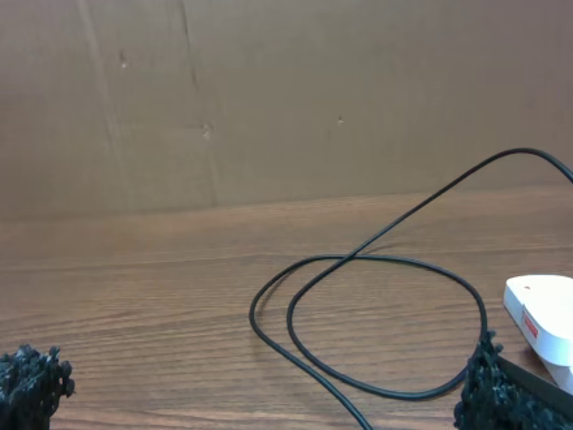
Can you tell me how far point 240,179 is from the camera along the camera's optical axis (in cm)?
63.7

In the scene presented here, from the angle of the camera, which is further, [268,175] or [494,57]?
[268,175]

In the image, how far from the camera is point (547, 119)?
22.44 inches

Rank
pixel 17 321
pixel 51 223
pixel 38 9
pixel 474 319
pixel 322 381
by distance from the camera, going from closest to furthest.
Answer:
pixel 322 381
pixel 474 319
pixel 17 321
pixel 38 9
pixel 51 223

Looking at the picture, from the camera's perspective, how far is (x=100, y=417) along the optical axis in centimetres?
31.2

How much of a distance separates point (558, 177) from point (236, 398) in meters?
0.534

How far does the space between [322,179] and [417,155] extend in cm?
13.6

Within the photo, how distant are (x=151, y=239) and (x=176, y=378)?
0.896ft

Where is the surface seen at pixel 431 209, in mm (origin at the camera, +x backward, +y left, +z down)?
(-570, -191, -8)

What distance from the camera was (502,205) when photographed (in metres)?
0.560

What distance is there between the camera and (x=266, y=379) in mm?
332

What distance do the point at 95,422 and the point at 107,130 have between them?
43.9 cm

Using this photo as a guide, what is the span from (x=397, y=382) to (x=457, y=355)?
57 mm

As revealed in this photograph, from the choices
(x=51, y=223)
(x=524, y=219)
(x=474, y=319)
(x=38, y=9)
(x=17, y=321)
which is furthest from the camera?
(x=51, y=223)

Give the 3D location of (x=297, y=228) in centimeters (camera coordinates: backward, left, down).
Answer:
(-55.9, -1.4, 1.8)

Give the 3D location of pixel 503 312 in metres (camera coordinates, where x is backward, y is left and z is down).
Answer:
(-0.376, -0.188, 0.085)

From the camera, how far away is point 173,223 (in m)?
0.613

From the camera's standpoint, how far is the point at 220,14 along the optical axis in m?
0.544

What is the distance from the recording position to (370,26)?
53.8 cm

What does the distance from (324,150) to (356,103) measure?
0.077m

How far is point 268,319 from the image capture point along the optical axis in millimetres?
398

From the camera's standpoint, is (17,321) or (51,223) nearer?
(17,321)

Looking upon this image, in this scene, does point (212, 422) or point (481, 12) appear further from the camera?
point (481, 12)
